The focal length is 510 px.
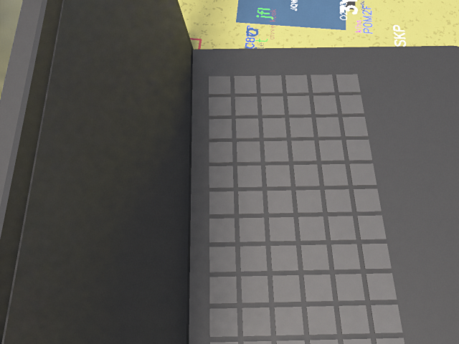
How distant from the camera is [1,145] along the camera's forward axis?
12.7 cm

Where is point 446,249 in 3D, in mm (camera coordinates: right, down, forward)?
(135, 49, 317)

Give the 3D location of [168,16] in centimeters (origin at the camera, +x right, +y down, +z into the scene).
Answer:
(-3.8, -9.5, 31.1)

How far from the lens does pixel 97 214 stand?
0.565 feet

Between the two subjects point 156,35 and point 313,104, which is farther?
point 313,104

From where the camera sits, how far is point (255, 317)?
0.970 feet

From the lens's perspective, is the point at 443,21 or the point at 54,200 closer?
the point at 54,200

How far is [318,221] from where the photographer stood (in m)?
0.324

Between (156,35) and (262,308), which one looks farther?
(262,308)

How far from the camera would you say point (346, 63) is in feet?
1.263

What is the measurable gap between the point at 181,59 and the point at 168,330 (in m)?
0.180

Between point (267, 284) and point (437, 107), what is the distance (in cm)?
18.2

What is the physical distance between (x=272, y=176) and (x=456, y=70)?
169 millimetres

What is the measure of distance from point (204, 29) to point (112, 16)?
21.7cm

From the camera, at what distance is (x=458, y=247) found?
31.7cm

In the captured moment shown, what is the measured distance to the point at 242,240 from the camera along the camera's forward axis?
0.318 m

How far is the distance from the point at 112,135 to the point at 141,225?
0.150ft

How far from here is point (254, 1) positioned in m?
0.431

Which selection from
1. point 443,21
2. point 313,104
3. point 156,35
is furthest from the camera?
point 443,21

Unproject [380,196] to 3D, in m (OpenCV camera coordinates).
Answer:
(0.099, 0.016, 0.334)

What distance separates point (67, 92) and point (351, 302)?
0.704 ft

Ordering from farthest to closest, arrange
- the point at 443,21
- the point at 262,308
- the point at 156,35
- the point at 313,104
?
the point at 443,21 > the point at 313,104 > the point at 262,308 > the point at 156,35

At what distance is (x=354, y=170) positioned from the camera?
34.1cm
